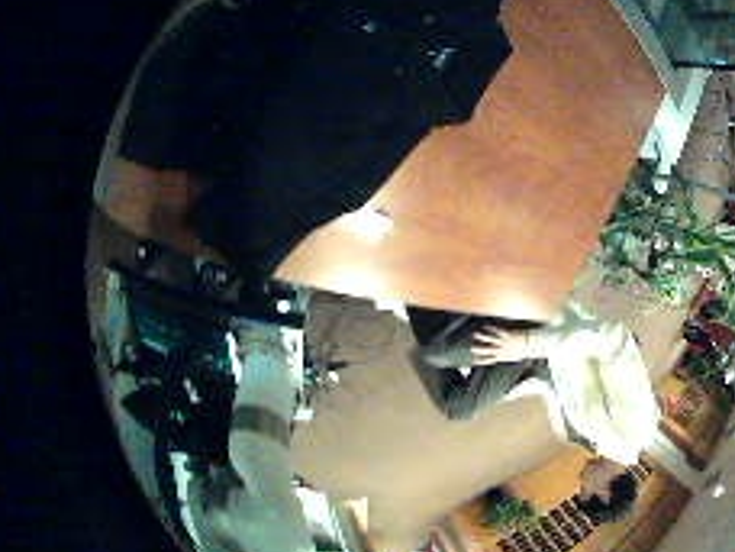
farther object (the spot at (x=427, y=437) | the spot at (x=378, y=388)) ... spot at (x=427, y=437)
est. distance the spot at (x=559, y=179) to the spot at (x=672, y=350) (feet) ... 19.9
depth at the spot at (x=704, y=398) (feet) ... 3.8
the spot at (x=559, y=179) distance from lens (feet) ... 0.9
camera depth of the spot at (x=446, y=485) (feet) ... 8.2
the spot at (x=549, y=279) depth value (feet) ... 1.2
